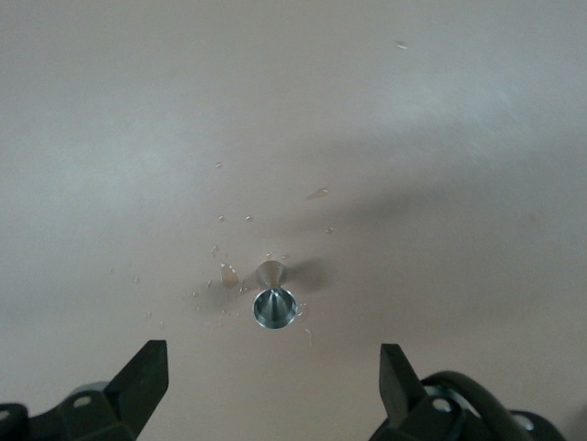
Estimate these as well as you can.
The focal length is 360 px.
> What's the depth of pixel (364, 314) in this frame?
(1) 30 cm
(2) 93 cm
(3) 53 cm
3
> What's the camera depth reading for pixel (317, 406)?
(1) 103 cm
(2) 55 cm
2
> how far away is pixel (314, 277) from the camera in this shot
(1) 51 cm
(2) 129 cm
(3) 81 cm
1
